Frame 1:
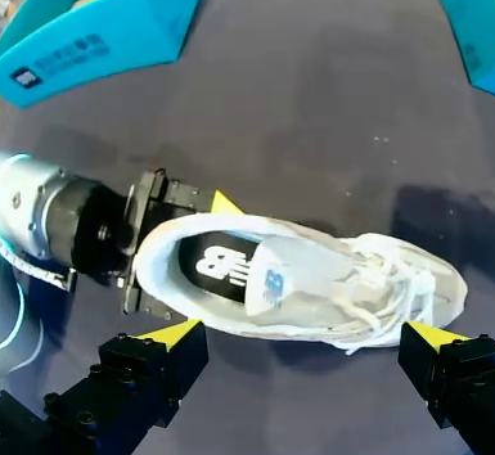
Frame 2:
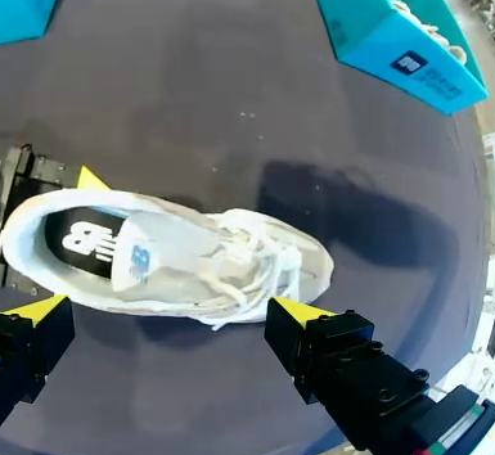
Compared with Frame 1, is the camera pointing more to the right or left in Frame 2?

Right.

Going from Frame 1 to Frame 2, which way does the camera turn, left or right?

Right.

